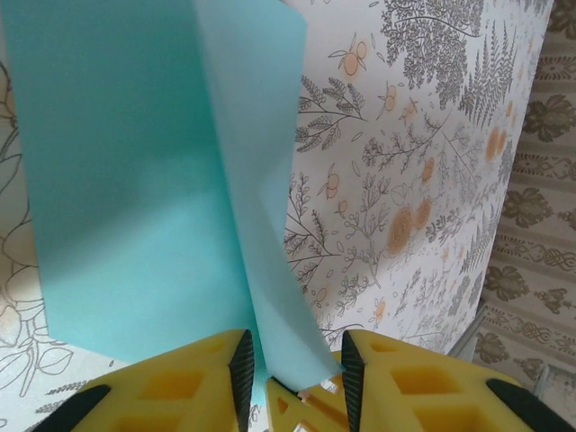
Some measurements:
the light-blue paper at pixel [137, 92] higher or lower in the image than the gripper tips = Higher.
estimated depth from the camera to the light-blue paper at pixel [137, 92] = 10 centimetres.
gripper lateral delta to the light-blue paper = 5 centimetres to the left.
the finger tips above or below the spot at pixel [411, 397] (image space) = Above.
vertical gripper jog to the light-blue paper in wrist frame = 6 centimetres up.
